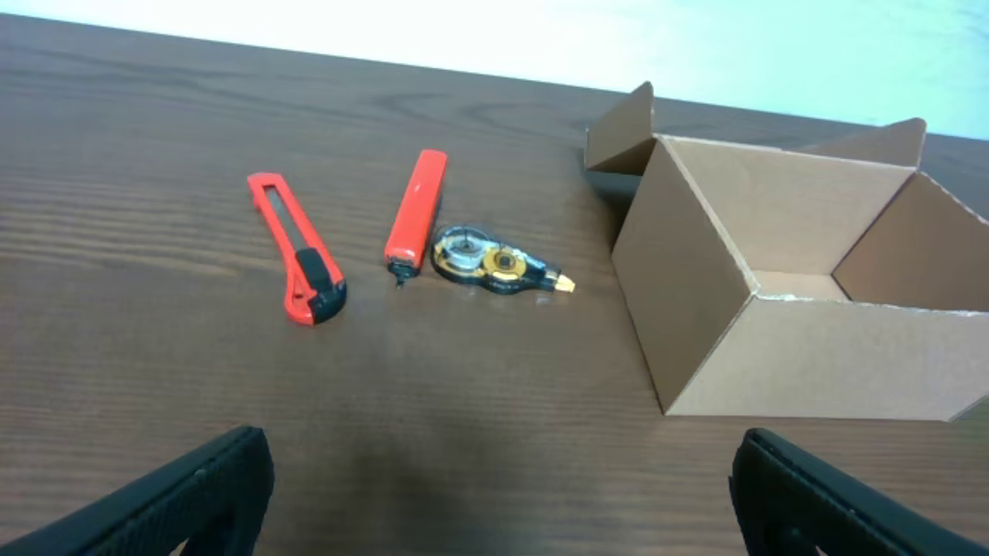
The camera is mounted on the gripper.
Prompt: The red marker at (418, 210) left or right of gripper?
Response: Left.

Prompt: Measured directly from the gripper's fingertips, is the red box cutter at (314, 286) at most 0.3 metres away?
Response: Yes.

